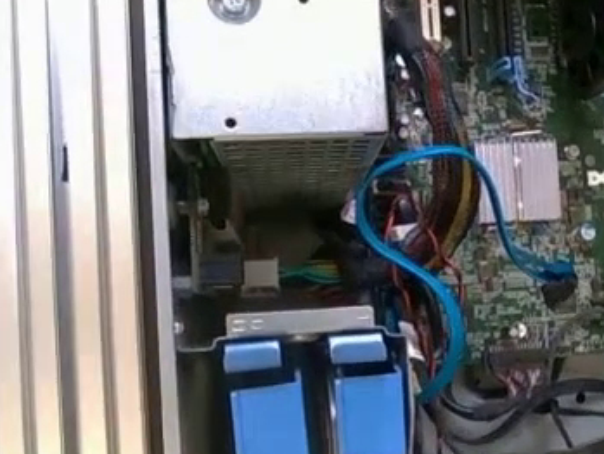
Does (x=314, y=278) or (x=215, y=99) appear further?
(x=314, y=278)

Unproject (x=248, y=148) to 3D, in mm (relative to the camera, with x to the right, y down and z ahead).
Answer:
(-16, -23, 213)

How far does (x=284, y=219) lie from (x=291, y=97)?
139 mm

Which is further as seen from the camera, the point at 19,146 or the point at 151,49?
the point at 19,146

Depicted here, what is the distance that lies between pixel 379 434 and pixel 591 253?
0.20 m

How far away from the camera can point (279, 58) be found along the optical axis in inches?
8.05

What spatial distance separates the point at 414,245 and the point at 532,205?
0.09 meters

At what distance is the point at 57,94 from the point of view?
37.4 centimetres

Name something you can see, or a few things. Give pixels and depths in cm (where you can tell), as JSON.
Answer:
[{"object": "blue cable", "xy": [431, 286]}, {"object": "disk", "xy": [369, 411], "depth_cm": 20.1}]

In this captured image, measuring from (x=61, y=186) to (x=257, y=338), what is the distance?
0.20 meters

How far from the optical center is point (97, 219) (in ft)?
1.20

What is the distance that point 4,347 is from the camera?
355 mm

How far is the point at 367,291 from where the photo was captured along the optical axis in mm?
287

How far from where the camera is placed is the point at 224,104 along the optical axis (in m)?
0.20

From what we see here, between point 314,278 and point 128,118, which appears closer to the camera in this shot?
point 314,278

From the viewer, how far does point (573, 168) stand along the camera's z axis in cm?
35.1

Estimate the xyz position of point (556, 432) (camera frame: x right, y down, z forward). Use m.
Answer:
(0.134, 0.108, 0.342)

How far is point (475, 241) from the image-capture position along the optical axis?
0.34m
